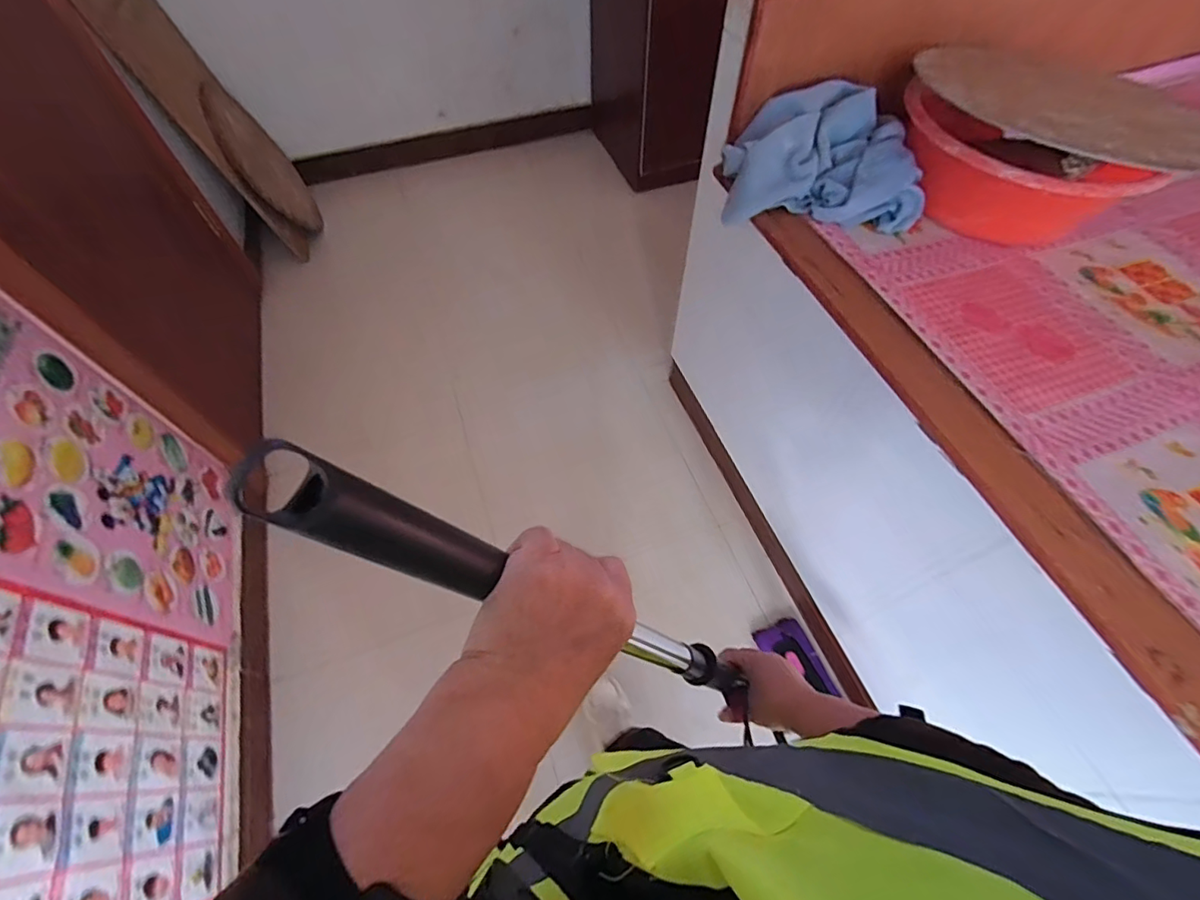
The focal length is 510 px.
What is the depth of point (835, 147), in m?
0.897
